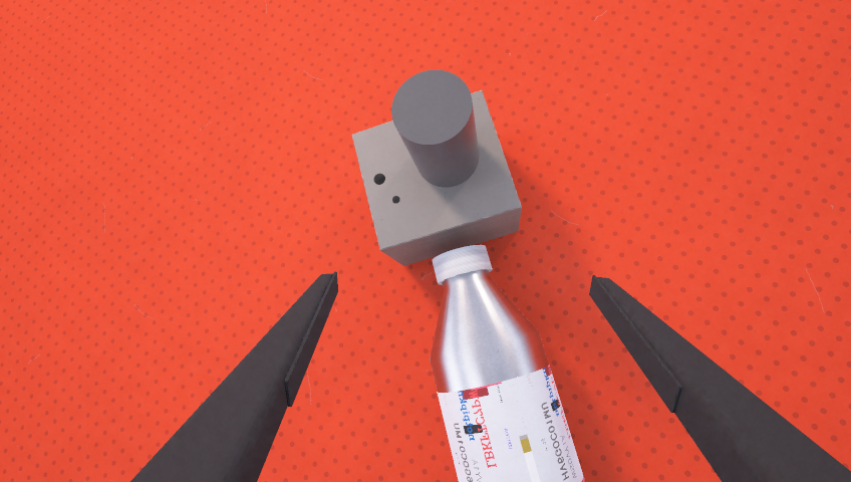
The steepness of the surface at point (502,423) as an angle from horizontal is 1 degree.
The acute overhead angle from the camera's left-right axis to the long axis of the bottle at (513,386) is 76 degrees.
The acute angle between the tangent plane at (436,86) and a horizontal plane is 0 degrees.
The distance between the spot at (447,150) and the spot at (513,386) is 10.6 cm.
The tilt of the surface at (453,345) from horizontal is 38 degrees.
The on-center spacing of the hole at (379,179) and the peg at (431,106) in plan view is 3.7 cm.
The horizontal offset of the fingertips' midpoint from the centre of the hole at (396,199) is 6.7 cm.
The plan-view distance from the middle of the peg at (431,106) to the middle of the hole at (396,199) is 3.4 cm.
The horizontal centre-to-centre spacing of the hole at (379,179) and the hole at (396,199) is 1.5 cm.
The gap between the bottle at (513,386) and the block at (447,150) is 0.8 cm.
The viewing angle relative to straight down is 16 degrees.
